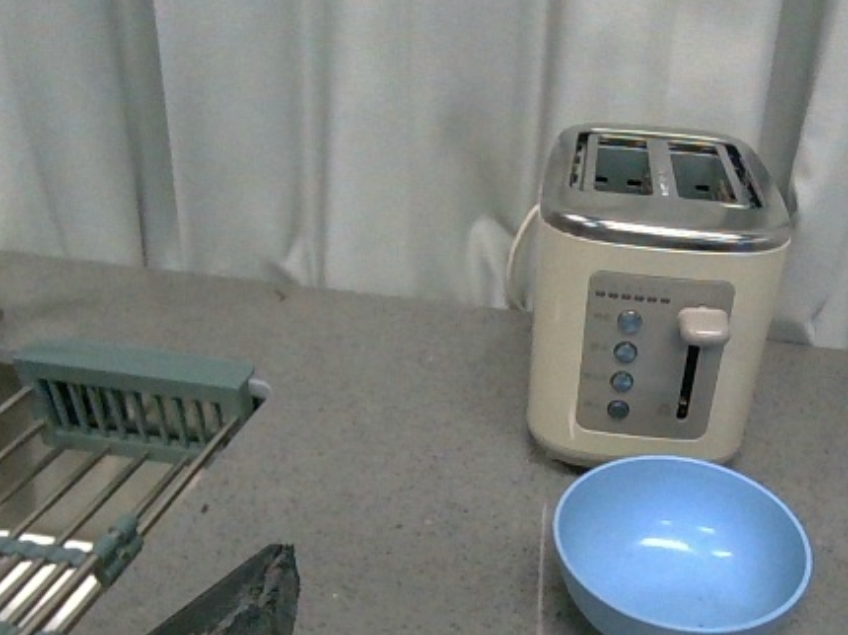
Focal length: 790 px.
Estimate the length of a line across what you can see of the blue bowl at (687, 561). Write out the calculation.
Physical size ≈ 12.8 cm
Edges: (563, 560), (811, 560)
Size in the image = 811 − 563 = 248 px
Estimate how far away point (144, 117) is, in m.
0.73
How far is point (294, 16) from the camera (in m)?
0.66
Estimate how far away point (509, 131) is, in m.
0.68
